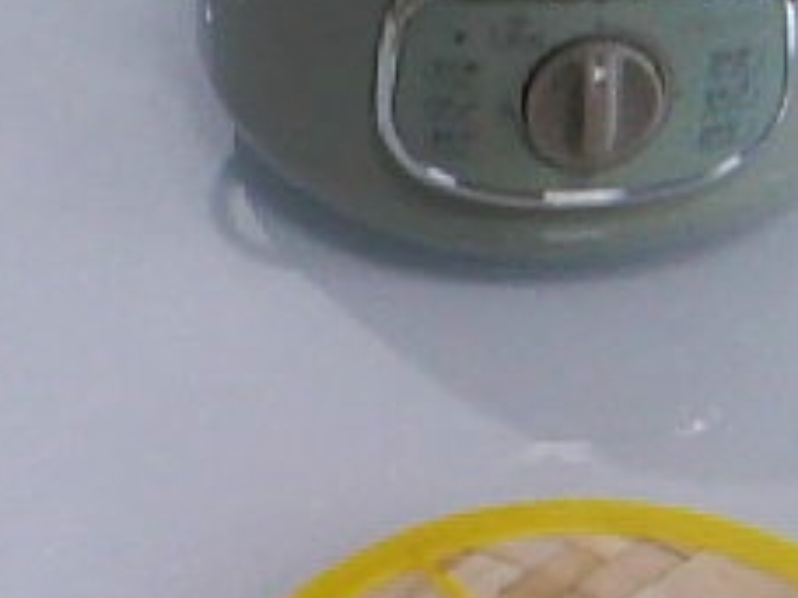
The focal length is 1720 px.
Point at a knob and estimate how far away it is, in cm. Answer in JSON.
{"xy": [593, 103], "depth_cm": 49.6}
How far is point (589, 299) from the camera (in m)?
0.57
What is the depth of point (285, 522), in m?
0.52
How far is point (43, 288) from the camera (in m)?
0.59
